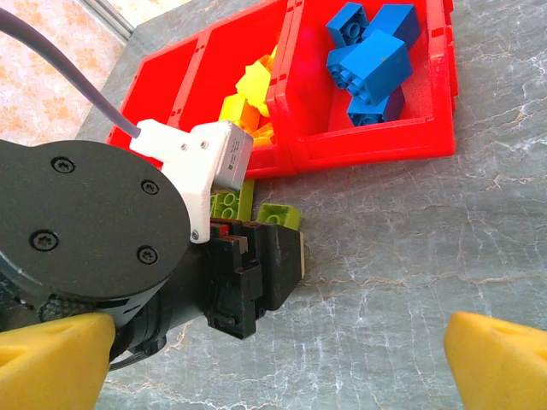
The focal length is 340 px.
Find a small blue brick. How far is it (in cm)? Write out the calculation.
Pixel: (377, 67)
Opposite edges: (357, 46), (395, 88)
Span in the image = √((395 - 357)² + (88 - 46)²) = 57 px
Real span ≈ 4.3 cm
Depth = focal length · real span / span in the image = 340 · 4.3 / 57 = 25.6 cm
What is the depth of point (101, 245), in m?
0.098
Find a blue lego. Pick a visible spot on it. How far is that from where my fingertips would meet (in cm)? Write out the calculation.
Where the fingertips would meet: pixel (278, 327), depth ≈ 9.3 cm
Blue lego: pixel (348, 25), depth ≈ 30.6 cm
Ahead = object depth - fingertip depth = 30.6 - 9.3 = 21.3 cm
Right of the fingertips ≈ 6.5 cm
Down from the fingertips ≈ -19.8 cm
Distance = √(ahead² + right² + down²) = √(21.3² + 6.5² + (-19.8)²) = 29.8 cm
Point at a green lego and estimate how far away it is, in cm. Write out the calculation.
Pixel: (285, 215)
Opposite edges: (259, 210), (300, 219)
Span in the image = √((300 - 259)² + (219 - 210)²) = 42 px
Real span ≈ 3.9 cm
Depth = focal length · real span / span in the image = 340 · 3.9 / 42 = 31.6 cm
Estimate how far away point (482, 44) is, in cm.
27.6
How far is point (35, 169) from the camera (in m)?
0.099
